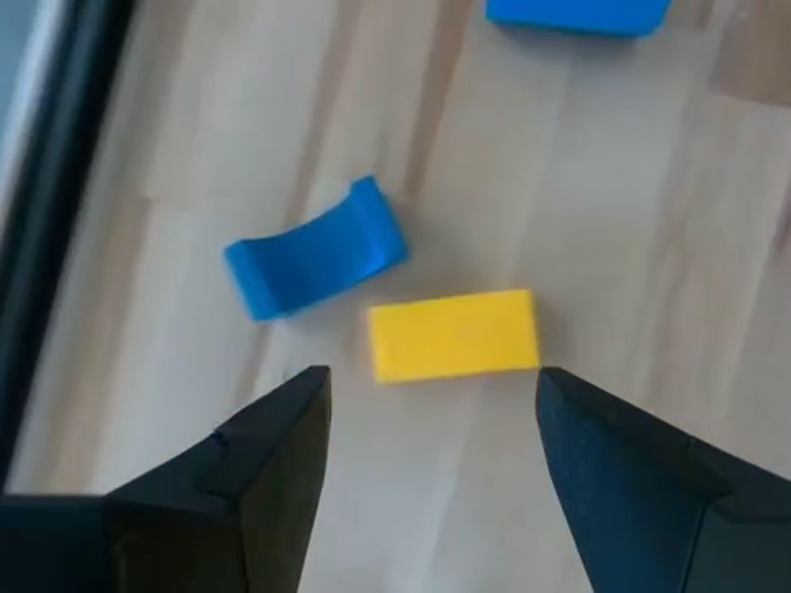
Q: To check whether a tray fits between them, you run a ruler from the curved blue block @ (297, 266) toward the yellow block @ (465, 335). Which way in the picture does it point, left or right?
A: Right.
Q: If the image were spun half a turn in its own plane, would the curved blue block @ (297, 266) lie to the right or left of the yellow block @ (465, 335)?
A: Right.
